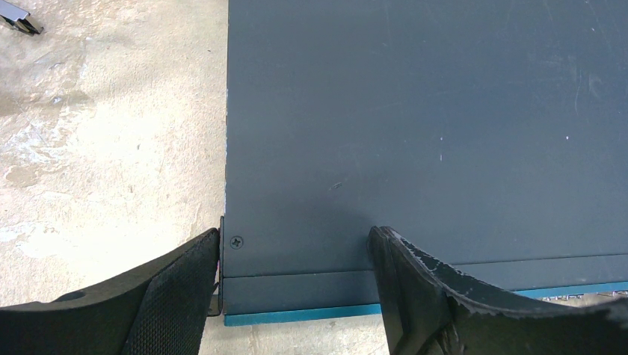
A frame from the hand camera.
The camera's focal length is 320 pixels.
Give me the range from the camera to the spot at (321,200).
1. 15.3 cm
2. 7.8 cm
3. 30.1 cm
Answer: 1. 15.3 cm
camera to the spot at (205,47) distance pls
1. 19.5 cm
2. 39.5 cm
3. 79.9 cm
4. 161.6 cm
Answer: 1. 19.5 cm
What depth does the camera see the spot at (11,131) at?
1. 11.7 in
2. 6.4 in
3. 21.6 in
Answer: 2. 6.4 in
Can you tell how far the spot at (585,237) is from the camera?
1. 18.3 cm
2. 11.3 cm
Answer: 1. 18.3 cm
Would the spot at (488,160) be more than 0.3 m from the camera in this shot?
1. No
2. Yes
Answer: 1. No
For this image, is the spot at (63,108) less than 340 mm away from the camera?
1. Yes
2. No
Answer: 1. Yes
